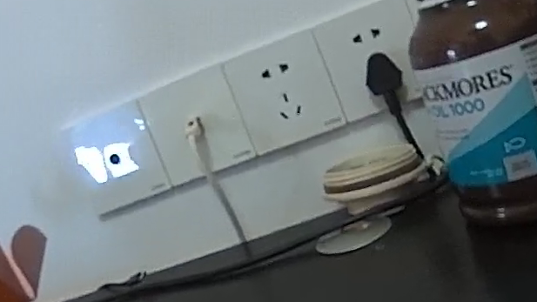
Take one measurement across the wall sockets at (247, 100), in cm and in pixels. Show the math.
Actual span ≈ 8.9 cm
Endpoints: (231, 59), (267, 153)
Span in the image = √((267 − 231)² + (153 − 59)²) = 101 px
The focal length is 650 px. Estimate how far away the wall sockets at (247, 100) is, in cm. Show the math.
Distance from the camera = focal length × actual span ÷ span in the image = 650 × 8.9 ÷ 101 = 57.3 cm
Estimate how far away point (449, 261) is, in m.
0.358
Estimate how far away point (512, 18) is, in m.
0.323
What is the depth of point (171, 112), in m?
0.581
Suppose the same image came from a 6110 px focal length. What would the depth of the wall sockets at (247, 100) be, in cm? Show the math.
Distance from the camera = focal length × actual span ÷ span in the image = 6110 × 8.9 ÷ 101 = 538.4 cm
